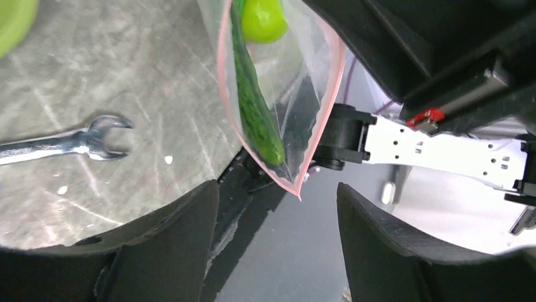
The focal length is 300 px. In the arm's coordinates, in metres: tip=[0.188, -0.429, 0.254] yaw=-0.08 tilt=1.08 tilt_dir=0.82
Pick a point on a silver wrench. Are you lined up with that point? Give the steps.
Silver wrench: pixel (81, 141)
Spot straight below the gripper: (111, 149)
Gap right in the picture ≈ -0.025 m
Gap up in the picture ≈ 0.010 m
Picture right, in the arm's axes = (cos(yaw), sin(yaw)) = (cos(-0.08), sin(-0.08)) = (0.997, -0.080)
Picture up, in the arm's axes = (-sin(yaw), cos(yaw)) = (0.080, 0.997)
Move = gap right × picture right + gap up × picture up = -0.025 × (0.997, -0.080) + 0.010 × (0.080, 0.997) = (-0.024, 0.012) m
Target = tip + move = (0.188, -0.429) + (-0.024, 0.012) = (0.164, -0.417) m
Length of the move = √((-0.024)² + 0.012²) = 0.027 m
Lined up (within 0.02 m)? 0.027 ≥ 0.02, so no
